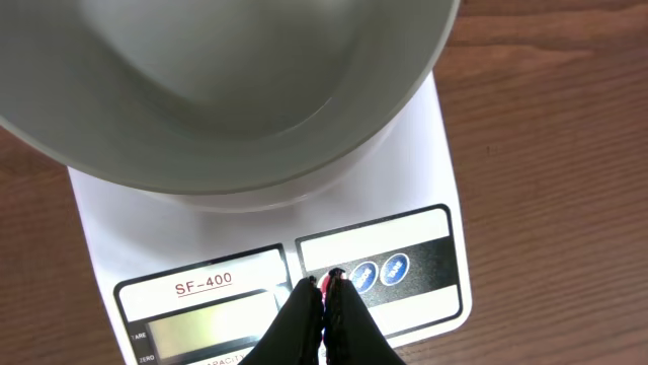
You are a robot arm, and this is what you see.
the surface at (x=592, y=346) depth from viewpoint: 17.6cm.
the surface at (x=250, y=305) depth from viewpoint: 13.6cm.
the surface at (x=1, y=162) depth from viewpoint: 14.2cm.
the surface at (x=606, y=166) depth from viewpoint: 17.5cm.
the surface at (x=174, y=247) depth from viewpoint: 12.9cm.
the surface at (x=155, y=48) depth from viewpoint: 11.2cm.
